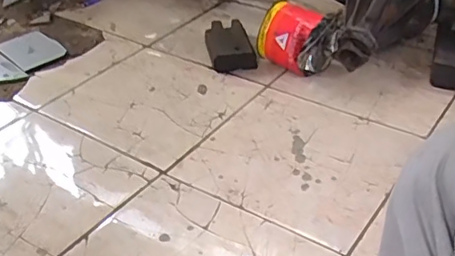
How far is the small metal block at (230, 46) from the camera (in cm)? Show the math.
Edge pixels: (233, 19), (233, 72)
Real size ≈ 14.7 cm
Apparent size = 72 - 19 = 53 px
Focal length ≈ 520 px
Depth = focal length * real size / apparent size = 520 * 14.7 / 53 = 144.2 cm
